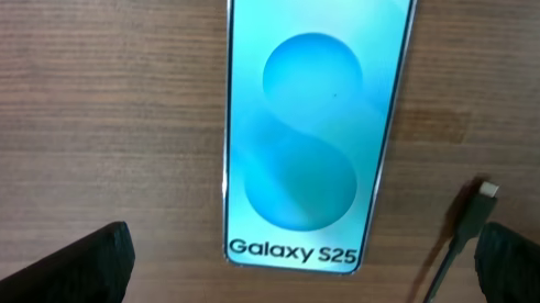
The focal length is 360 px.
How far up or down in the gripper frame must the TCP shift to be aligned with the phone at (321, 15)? Up: 46 mm
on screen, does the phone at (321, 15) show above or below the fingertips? Above
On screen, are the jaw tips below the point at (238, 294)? No
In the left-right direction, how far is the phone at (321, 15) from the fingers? Right: 6 mm
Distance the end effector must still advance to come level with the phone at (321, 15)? About 69 mm
